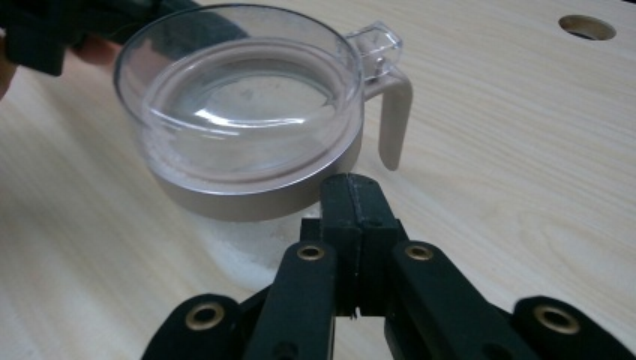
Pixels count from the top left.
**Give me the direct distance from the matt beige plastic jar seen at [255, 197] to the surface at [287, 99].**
3.1 centimetres

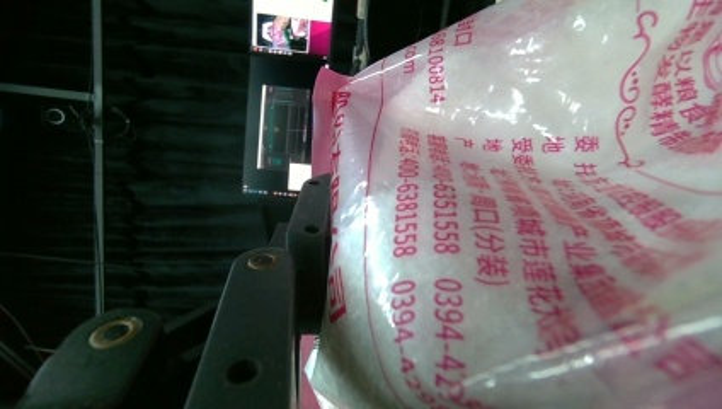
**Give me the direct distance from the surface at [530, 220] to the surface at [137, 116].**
204.0 centimetres

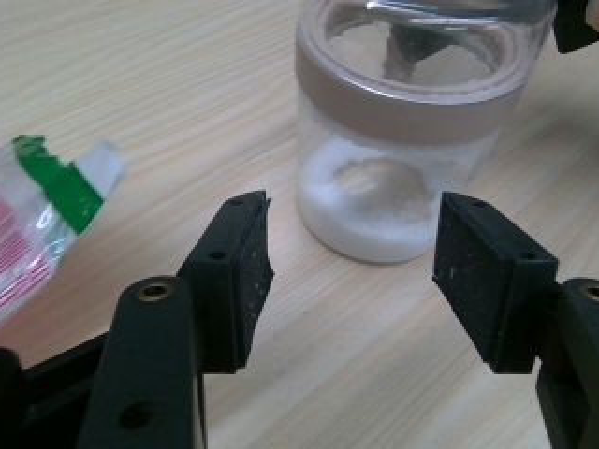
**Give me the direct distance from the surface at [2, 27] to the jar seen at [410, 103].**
32.2 centimetres

